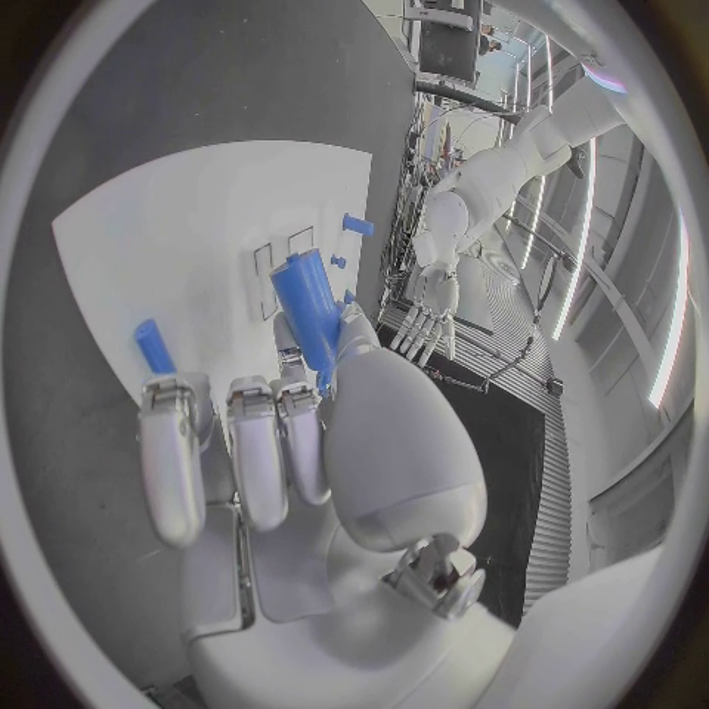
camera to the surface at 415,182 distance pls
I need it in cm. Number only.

60.2

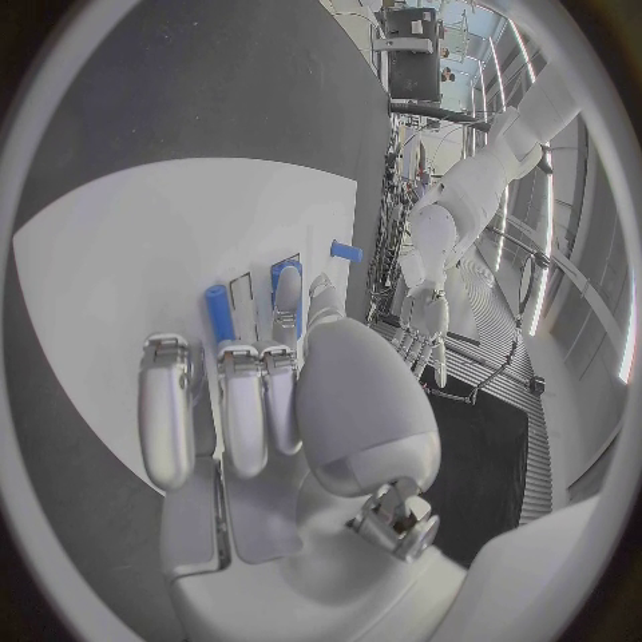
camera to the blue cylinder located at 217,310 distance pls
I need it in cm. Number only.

10.5

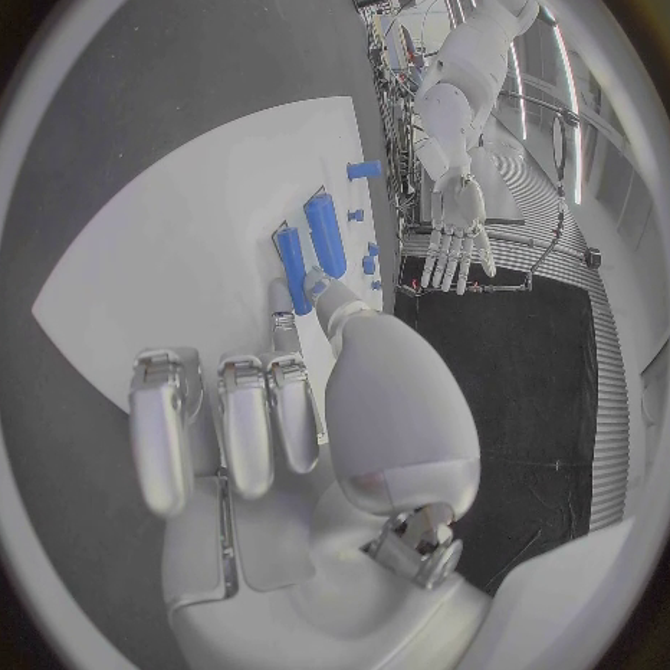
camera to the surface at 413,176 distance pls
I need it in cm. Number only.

60.9

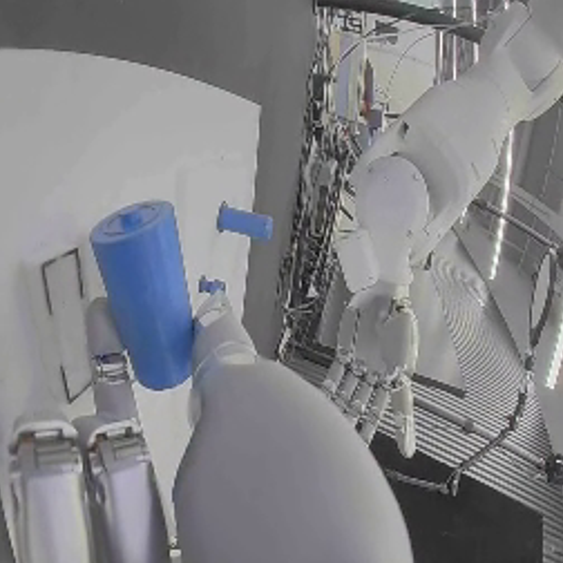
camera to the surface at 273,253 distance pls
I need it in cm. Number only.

51.5

